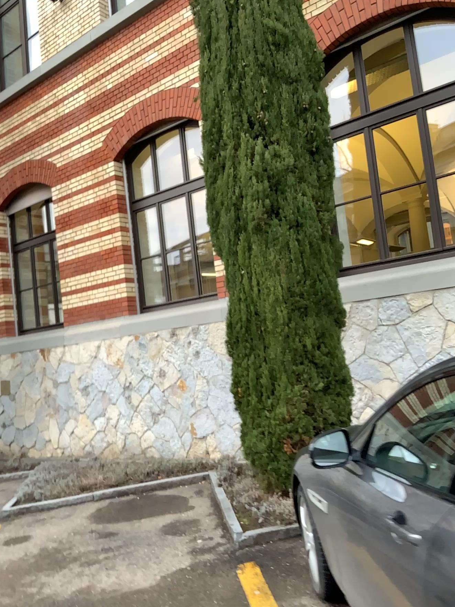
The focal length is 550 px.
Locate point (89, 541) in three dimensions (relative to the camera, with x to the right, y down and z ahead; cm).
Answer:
(-116, 199, 463)

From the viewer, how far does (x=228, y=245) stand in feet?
15.3

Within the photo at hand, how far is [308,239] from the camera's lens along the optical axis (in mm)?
4432

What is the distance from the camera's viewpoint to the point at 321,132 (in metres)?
4.68

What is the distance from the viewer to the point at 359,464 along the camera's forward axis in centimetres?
225

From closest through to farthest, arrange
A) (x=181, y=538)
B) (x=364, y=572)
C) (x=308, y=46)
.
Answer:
(x=364, y=572)
(x=181, y=538)
(x=308, y=46)

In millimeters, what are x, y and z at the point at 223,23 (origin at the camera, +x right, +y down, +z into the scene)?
(-37, -2421, 4739)

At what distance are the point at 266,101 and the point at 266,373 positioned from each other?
7.40 ft

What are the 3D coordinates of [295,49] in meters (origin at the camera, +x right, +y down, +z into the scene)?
(0.57, -2.15, 4.64)

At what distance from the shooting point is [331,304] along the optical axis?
4415 mm

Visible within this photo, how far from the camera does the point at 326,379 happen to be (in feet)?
14.5

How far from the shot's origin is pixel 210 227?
4.76m

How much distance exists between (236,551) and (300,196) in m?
2.75

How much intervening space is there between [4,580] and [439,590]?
3585 millimetres

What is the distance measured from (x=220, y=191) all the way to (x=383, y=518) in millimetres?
3368

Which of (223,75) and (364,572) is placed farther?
(223,75)

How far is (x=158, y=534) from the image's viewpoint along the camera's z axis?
4.52 metres

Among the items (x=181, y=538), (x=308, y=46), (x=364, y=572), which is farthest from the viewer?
(x=308, y=46)

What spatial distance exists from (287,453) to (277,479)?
264 millimetres

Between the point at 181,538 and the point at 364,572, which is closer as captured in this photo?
the point at 364,572

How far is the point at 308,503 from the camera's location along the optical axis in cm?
292

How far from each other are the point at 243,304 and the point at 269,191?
0.95m
